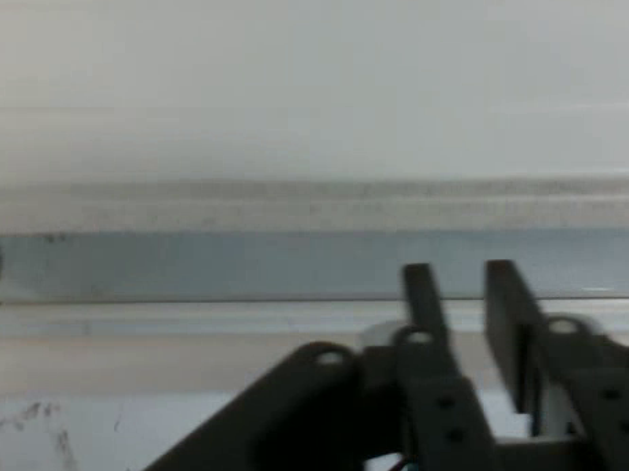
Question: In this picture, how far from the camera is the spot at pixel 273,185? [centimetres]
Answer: 23.9 centimetres

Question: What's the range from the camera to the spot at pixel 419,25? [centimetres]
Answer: 24.6 centimetres

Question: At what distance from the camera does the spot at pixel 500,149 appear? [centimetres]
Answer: 23.5 centimetres

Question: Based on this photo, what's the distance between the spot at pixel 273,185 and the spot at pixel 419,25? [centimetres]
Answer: 6.6 centimetres

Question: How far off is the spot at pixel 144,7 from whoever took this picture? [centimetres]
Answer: 25.3 centimetres

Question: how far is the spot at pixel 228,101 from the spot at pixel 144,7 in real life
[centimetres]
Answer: 4.1 centimetres

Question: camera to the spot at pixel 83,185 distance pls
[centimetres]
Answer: 24.3 centimetres

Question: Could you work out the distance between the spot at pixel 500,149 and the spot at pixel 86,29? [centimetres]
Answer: 13.0 centimetres

